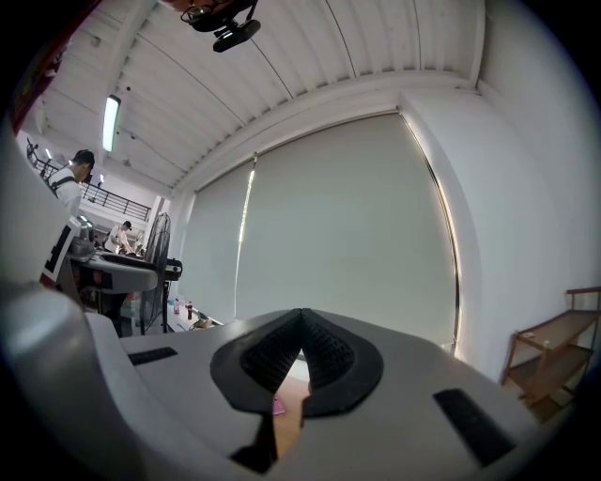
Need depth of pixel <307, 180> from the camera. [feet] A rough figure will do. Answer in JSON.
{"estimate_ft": 4}
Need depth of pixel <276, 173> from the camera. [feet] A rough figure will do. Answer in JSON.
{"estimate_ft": 5}
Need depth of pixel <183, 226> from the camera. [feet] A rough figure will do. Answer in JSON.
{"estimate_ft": 7}
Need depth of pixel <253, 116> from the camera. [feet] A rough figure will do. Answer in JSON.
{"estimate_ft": 5}
